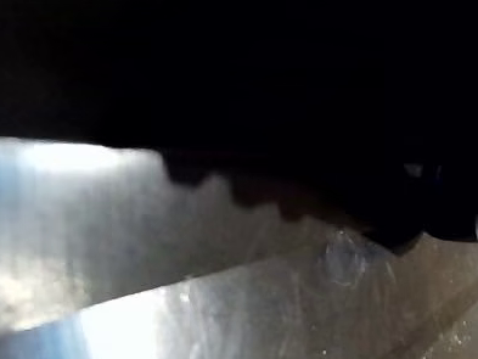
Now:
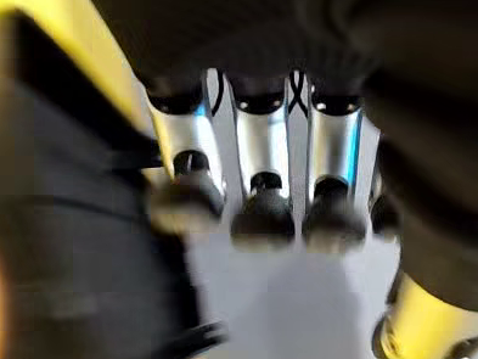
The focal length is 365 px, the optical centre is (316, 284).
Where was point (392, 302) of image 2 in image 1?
on the gripper
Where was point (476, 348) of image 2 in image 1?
on the gripper
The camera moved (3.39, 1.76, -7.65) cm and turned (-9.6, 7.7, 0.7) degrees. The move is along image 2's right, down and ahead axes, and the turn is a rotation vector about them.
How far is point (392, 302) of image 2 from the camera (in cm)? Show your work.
Same point in image 1: it moves with the camera, so can't triangulate
Depth ≈ 8.6 cm
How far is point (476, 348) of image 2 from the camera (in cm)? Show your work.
Same point in image 1: it moves with the camera, so can't triangulate
Depth ≈ 8.3 cm
